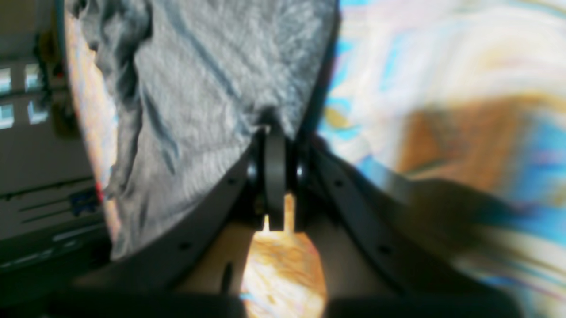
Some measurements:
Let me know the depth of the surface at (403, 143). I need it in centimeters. 9.6 cm.
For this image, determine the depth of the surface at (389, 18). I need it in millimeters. Looks like 90 mm.
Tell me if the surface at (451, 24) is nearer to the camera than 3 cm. No.
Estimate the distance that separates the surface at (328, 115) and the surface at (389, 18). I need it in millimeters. Straight line: 44 mm.
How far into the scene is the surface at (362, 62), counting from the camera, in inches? The surface at (362, 62) sits about 3.9 in away.
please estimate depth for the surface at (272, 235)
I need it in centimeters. 17.0 cm from the camera.
